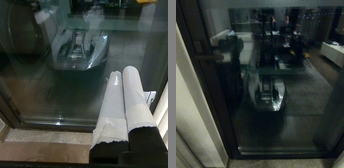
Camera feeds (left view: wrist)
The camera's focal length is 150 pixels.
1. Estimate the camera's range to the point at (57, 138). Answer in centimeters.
About 104.9 cm.
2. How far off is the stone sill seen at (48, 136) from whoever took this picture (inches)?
Somewhere near 41.8 in.
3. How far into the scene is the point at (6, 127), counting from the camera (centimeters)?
Maybe 109.8 cm.
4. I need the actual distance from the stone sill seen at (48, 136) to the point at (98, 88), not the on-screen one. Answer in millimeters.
They're about 519 mm apart.
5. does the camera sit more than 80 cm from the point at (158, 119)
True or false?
False.
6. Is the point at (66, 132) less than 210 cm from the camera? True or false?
True.
